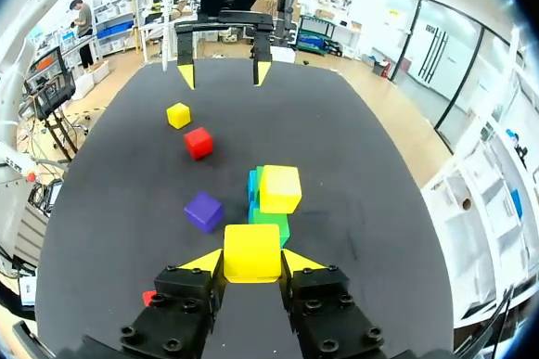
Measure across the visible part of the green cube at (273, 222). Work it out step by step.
Real size ≈ 3.9 cm
Edge pixels: (256, 208), (290, 236)
Size in pixels = √((290 - 256)² + (236 - 208)²) = 44 px
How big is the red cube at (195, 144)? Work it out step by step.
Real size ≈ 3.7 cm
Edge pixels: (187, 149), (211, 137)
Size in pixels = √((211 - 187)² + (149 - 137)²) = 27 px
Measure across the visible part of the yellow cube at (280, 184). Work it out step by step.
Real size ≈ 4.0 cm
Edge pixels: (279, 212), (281, 166)
Size in pixels = √((281 - 279)² + (212 - 166)²) = 46 px
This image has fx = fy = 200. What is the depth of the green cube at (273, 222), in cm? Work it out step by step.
Distance = focal length · real size / size in pixels = 200 · 3.9 / 44 = 17.7 cm
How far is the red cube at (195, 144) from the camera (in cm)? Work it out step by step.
Distance = focal length · real size / size in pixels = 200 · 3.7 / 27 = 27.4 cm
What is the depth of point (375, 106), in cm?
217.5
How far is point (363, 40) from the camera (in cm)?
329.8
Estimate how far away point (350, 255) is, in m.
0.216
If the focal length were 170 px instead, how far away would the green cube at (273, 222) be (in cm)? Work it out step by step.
Distance = focal length · real size / size in pixels = 170 · 3.9 / 44 = 15.1 cm
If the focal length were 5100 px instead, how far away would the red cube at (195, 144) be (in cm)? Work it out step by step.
Distance = focal length · real size / size in pixels = 5100 · 3.7 / 27 = 698.9 cm
